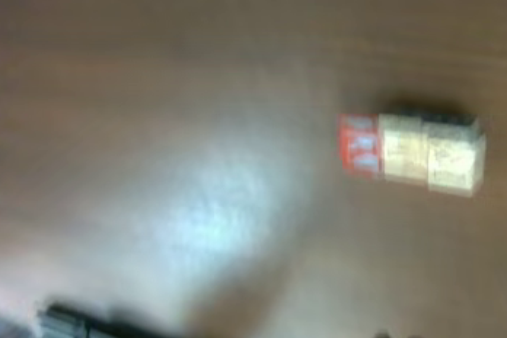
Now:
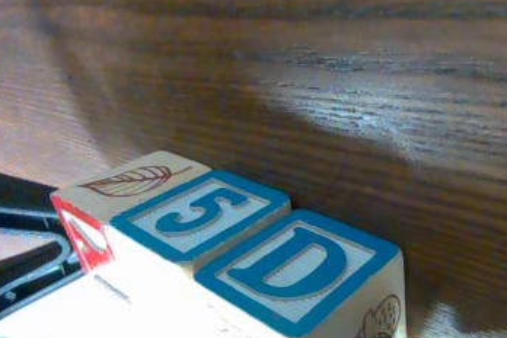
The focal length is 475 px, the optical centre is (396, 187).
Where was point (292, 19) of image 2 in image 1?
[452, 67]
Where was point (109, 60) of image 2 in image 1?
[343, 72]
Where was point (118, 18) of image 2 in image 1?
[360, 57]
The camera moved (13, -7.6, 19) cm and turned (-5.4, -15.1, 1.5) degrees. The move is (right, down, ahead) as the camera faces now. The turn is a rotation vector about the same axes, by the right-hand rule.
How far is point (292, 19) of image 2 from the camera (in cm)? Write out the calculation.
In image 1: (452, 67)
Lens distortion: small
Without the rotation = (452, 67) rotated by (5.4, 15.1, -1.5) degrees = (586, 4)
Shift in x = 586 - 292 = 294 px
Pixels from centre = 586 - 396 = 190 px
Depth = (focal length * move right - pixels from centre * move ahead) / shift = (475 * 13 - 190 * 19) / 294 = (6175 - 3610) / 294 = 2565 / 294 = 8.7 cm
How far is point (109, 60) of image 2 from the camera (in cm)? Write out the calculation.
In image 1: (343, 72)
Lens distortion: small
Without the rotation = (343, 72) rotated by (5.4, 15.1, -1.5) degrees = (466, 22)
Shift in x = 466 - 109 = 357 px
Pixels from centre = 466 - 396 = 70 px
Depth = (focal length * move right - pixels from centre * move ahead) / shift = (475 * 13 - 70 * 19) / 357 = (6175 - 1330) / 357 = 4845 / 357 = 13.6 cm
